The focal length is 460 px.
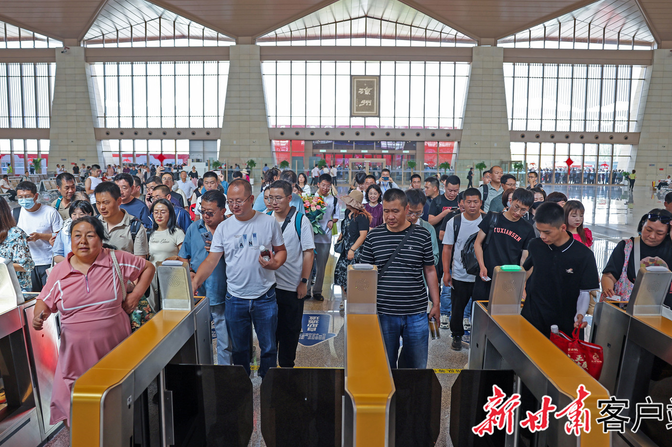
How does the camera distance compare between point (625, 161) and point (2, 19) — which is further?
point (625, 161)

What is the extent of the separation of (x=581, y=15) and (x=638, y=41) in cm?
678

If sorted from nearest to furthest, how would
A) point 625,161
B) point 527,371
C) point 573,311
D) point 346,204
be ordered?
point 527,371
point 573,311
point 346,204
point 625,161

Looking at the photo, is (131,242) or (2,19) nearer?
(131,242)

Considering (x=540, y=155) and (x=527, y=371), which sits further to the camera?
(x=540, y=155)

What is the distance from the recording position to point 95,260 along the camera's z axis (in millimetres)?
2989

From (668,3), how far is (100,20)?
35.3 metres

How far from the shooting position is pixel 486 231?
15.2 feet

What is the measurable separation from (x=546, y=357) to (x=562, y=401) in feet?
1.10

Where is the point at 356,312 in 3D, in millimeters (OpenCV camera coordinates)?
(129, 570, 2967)

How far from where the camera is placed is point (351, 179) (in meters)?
31.5

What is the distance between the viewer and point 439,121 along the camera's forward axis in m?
34.9

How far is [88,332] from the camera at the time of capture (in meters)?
2.91

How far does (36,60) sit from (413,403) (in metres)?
38.9

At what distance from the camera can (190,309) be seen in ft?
9.94

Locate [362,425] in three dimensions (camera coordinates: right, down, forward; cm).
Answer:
(11, 87, 200)

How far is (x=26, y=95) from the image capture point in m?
34.4

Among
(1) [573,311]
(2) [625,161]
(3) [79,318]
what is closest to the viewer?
(3) [79,318]

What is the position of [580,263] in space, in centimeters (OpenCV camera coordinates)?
(179, 29, 342)

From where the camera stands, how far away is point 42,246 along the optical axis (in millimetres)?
5216

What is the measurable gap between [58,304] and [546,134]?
3715 cm

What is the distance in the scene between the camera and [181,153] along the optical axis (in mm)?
35033

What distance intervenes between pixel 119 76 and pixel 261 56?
438 inches
